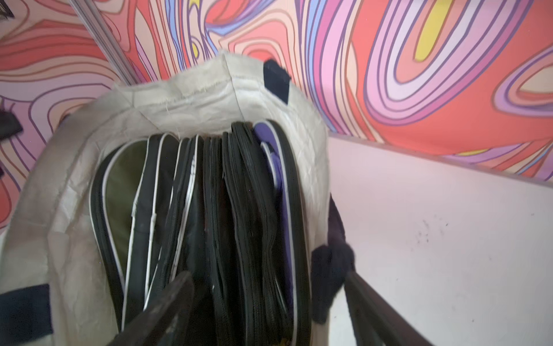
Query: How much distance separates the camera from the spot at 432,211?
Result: Maybe 38 cm.
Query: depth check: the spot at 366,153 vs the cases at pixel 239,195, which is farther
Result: The spot at 366,153 lies farther out.
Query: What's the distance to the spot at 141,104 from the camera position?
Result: About 24 cm.
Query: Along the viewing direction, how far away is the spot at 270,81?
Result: Maybe 21 cm.
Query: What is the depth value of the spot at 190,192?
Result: It's about 23 cm away.
